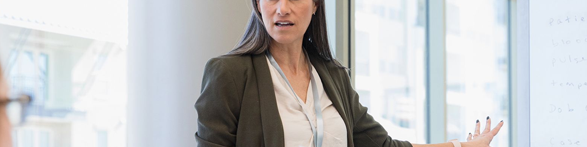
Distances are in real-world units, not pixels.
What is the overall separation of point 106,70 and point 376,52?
1.48 m

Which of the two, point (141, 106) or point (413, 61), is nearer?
point (141, 106)

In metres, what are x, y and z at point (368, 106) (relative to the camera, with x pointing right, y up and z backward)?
(0.39, -0.17, -3.59)

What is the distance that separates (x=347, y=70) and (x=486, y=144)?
0.51 meters

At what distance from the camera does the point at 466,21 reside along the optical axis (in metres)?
3.49

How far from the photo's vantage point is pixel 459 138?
11.5ft

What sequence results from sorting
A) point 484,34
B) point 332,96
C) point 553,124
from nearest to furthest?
point 332,96 → point 553,124 → point 484,34

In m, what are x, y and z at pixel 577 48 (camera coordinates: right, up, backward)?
(0.97, 0.09, -2.29)

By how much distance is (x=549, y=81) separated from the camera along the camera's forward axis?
7.72ft

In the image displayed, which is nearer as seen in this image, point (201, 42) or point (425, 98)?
point (201, 42)

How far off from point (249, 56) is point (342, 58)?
1696 mm

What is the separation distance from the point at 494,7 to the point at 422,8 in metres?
0.43

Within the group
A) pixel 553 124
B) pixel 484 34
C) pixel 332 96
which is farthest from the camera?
pixel 484 34

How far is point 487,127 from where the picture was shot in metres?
2.22

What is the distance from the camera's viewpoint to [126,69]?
8.82 ft

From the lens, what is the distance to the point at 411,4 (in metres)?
3.66

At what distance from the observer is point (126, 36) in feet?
8.98

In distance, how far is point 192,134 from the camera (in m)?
2.61

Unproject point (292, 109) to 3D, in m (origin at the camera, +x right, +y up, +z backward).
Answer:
(0.00, -0.09, -1.77)

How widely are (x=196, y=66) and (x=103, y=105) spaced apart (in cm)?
39

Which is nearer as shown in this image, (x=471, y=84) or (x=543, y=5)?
(x=543, y=5)

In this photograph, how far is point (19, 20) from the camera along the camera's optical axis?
240cm

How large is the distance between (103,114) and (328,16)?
1259 millimetres
